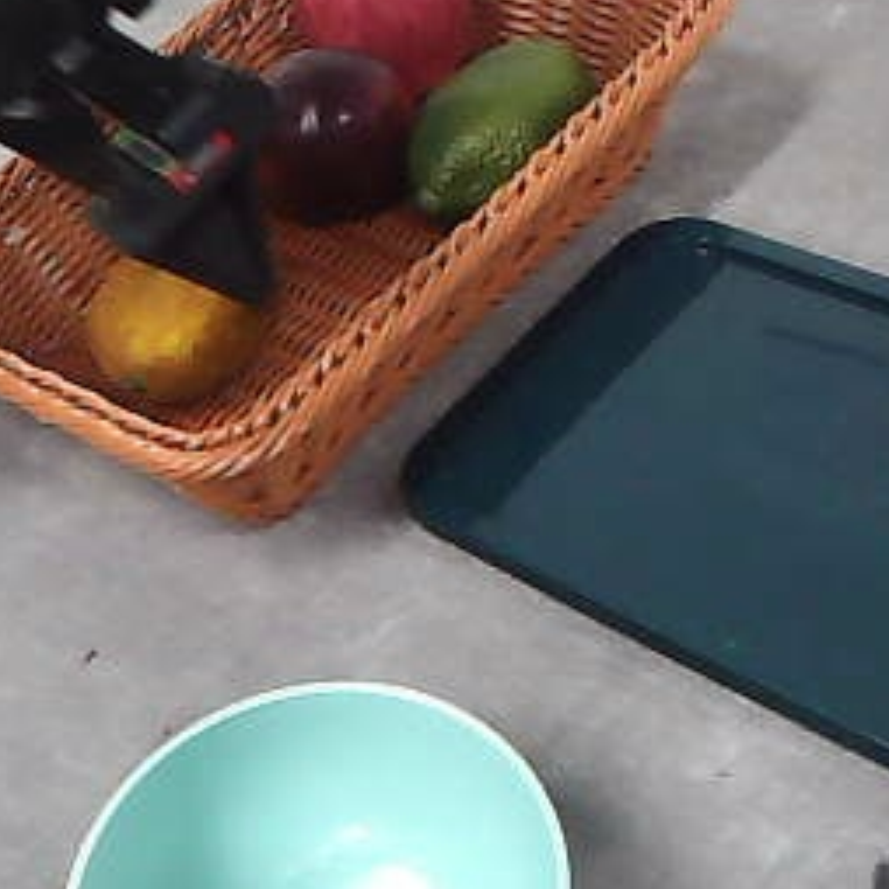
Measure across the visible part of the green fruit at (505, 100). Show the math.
Real span ≈ 7.3 cm
Edge pixels: (415, 191), (561, 45)
Span in the image = √((561 - 415)² + (191 - 45)²) = 206 px
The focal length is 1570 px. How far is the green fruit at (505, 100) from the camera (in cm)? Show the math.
Distance = focal length × real span / span in the image = 1570 × 7.3 / 206 = 55.6 cm
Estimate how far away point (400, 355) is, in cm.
50.3
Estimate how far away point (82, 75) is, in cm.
45.5
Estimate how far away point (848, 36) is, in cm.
62.2
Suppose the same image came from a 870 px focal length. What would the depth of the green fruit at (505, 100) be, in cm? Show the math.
Distance = focal length × real span / span in the image = 870 × 7.3 / 206 = 30.8 cm
